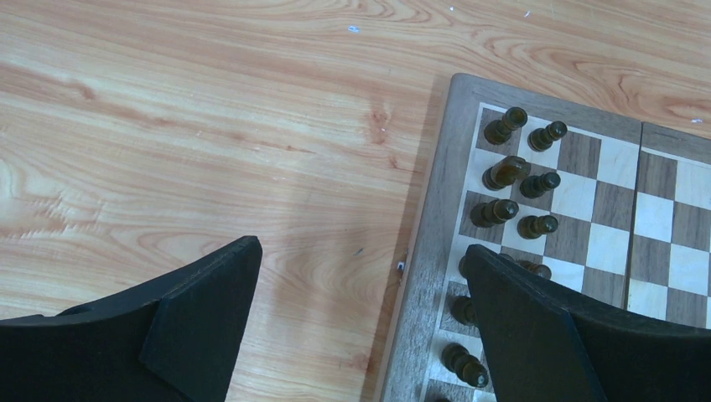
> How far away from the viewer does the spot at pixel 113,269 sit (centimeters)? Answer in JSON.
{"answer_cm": 23.7}
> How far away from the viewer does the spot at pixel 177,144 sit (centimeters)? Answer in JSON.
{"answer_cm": 25.4}
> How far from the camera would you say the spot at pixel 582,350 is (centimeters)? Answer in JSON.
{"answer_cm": 6.8}
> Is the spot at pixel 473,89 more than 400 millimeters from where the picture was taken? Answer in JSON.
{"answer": false}
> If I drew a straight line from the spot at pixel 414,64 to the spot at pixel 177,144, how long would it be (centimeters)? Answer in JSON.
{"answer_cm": 18.5}
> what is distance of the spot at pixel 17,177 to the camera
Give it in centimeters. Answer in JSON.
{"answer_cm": 24.1}
